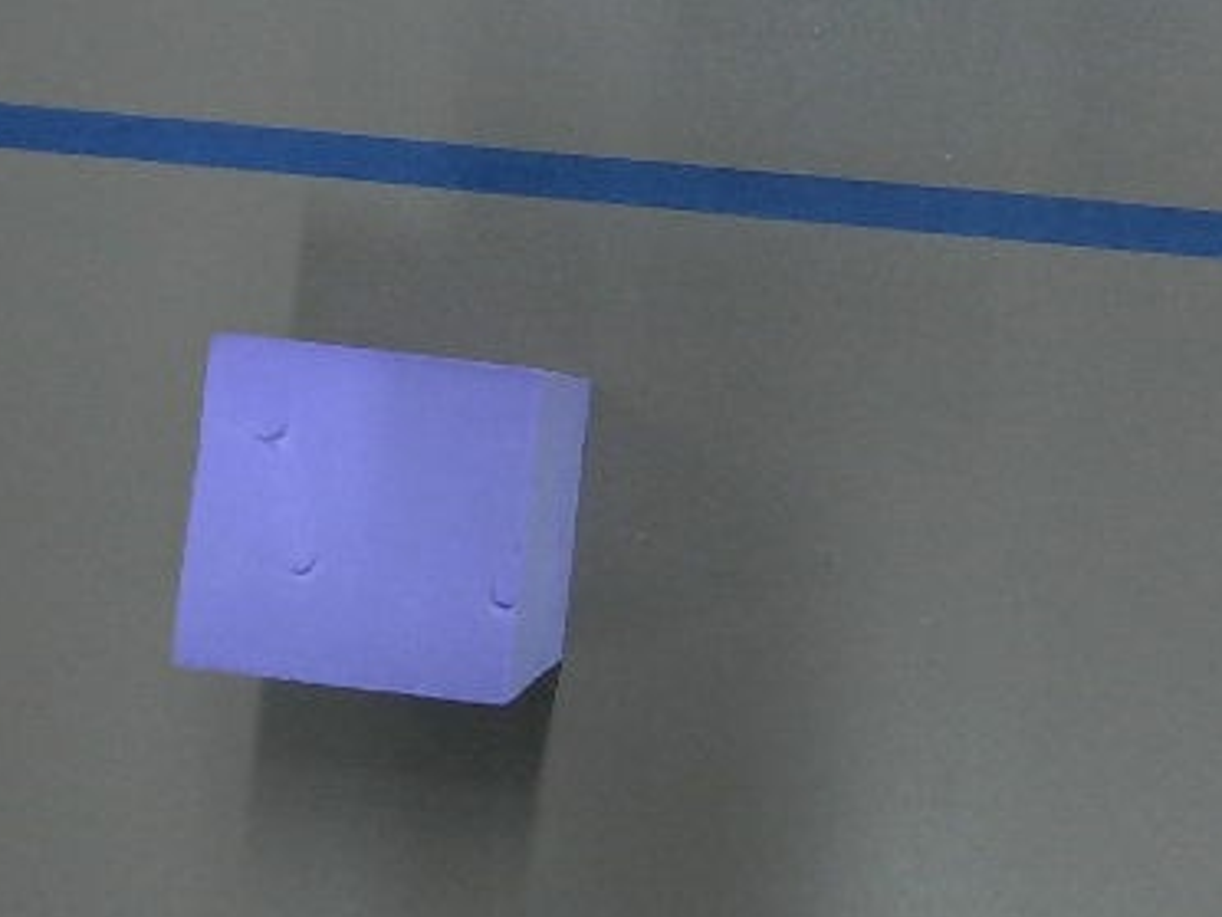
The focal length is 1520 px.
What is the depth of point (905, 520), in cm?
32.4
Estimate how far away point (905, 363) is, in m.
0.33
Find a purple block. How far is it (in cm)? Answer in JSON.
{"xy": [382, 514], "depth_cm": 26.9}
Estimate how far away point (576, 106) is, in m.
0.33
